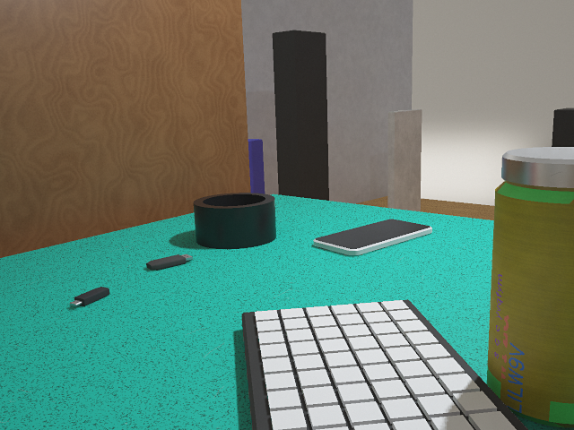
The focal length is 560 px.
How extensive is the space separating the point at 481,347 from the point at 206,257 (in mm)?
322

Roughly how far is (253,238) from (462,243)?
23.7cm

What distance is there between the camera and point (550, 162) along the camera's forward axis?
10.25 inches

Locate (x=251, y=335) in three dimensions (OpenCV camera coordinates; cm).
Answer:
(-2.4, 8.1, 37.6)

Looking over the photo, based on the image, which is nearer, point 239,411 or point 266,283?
point 239,411

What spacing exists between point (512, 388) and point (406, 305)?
0.12 metres

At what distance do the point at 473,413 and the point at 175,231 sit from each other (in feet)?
1.71

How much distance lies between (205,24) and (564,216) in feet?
2.51

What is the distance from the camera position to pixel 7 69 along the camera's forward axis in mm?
685

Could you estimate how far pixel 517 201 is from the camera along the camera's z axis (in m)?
0.27

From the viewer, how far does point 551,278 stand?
26.7cm

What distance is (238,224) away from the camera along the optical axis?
63.3cm

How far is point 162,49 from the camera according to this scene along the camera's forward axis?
0.85m

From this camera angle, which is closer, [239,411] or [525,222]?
[525,222]

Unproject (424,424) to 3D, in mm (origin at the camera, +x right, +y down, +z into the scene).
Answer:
(65, 99, 265)

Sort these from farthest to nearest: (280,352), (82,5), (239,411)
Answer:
(82,5) > (280,352) > (239,411)

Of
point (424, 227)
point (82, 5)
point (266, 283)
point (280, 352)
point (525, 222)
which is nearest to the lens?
point (525, 222)

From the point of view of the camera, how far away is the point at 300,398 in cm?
29.7

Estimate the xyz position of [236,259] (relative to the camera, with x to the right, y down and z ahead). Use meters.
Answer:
(-0.054, 0.048, 0.599)

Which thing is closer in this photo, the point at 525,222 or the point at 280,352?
the point at 525,222

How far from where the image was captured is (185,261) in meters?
0.59

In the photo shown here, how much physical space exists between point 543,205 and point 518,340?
7.2 cm

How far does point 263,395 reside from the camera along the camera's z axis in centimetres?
30.1
